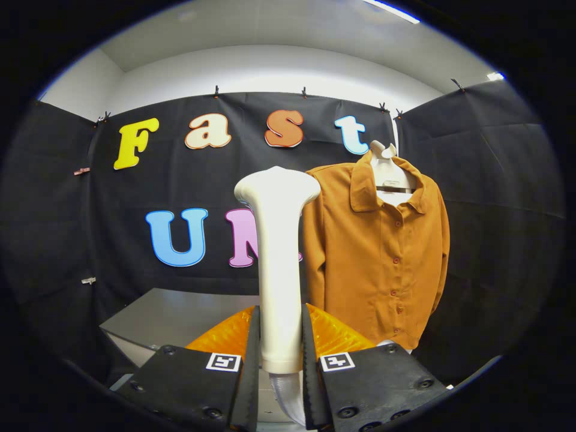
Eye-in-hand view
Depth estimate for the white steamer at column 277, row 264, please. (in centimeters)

Looks like 13.2cm.

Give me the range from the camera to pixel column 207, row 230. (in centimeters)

Its depth is about 84.8cm.

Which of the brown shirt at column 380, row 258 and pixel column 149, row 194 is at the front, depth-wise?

the brown shirt at column 380, row 258

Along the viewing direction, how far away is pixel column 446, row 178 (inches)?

That's 28.9in.

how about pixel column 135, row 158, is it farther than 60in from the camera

No

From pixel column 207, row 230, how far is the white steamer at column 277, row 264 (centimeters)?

~80.3cm

